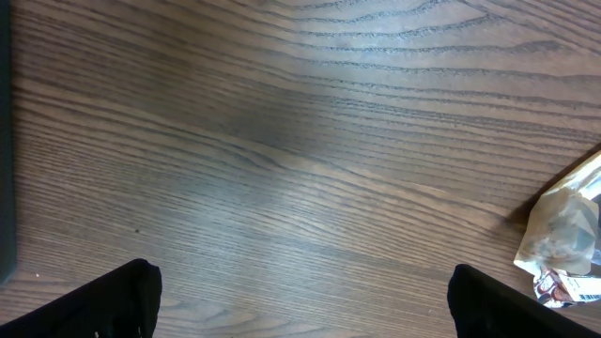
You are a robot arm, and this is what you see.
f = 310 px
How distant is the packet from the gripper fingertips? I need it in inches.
9.3 inches

